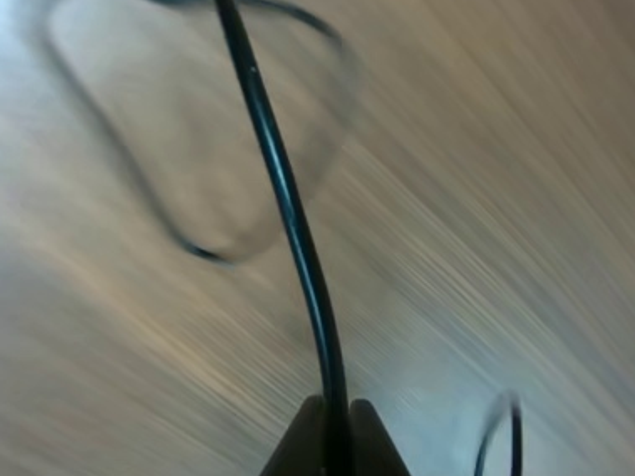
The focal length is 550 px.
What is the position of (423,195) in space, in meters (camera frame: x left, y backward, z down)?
(-0.053, -0.270, -0.021)

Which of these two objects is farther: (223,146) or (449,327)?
(449,327)

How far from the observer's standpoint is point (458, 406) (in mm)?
301

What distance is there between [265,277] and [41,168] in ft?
0.346

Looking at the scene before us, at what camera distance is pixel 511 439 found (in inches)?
12.44

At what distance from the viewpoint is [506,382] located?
1.004ft

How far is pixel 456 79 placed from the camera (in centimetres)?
26.2

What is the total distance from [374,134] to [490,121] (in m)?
0.062

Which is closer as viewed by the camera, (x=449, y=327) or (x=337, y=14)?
(x=337, y=14)

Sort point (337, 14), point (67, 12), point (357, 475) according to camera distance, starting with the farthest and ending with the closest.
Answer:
point (337, 14)
point (67, 12)
point (357, 475)

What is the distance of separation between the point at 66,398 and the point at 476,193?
218 millimetres

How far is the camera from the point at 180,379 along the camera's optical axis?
25.9 centimetres

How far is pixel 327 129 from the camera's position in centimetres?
25.2

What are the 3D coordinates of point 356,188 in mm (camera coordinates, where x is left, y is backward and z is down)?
(-19, -261, -24)

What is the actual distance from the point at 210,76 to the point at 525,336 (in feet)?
0.712

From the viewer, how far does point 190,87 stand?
0.768ft

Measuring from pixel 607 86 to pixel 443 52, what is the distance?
99 millimetres

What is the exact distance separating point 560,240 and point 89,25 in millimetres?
254

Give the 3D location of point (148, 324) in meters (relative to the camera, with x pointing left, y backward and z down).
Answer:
(0.076, -0.250, 0.039)

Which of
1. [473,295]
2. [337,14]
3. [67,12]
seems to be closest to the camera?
[67,12]

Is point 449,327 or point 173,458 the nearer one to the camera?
point 173,458

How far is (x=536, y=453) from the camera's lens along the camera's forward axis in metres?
0.323

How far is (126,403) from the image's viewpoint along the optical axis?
0.837 ft
